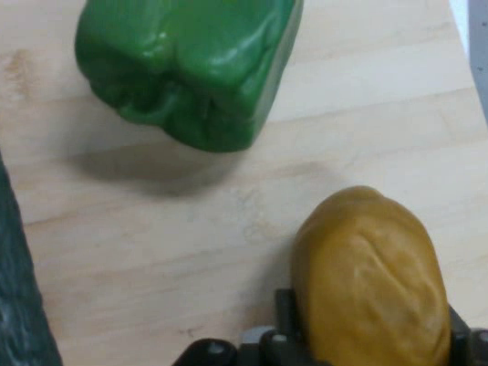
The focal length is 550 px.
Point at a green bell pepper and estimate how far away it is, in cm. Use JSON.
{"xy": [189, 64], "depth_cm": 16.4}
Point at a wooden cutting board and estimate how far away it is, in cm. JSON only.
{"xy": [157, 247], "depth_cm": 21.2}
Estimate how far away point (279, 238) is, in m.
0.218
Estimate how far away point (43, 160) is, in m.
0.212
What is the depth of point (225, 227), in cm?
21.6
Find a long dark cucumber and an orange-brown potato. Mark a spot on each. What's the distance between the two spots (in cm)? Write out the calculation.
Long dark cucumber: pixel (2, 319), depth ≈ 17.1 cm
Orange-brown potato: pixel (371, 274), depth ≈ 14.7 cm
Gap across the image ≈ 11.0 cm
Depth gap = 17.1 - 14.7 = 2.4 cm
Distance = √(gap across the image² + depth gap²) = √(11.0² + 2.4²) = 11.3 cm
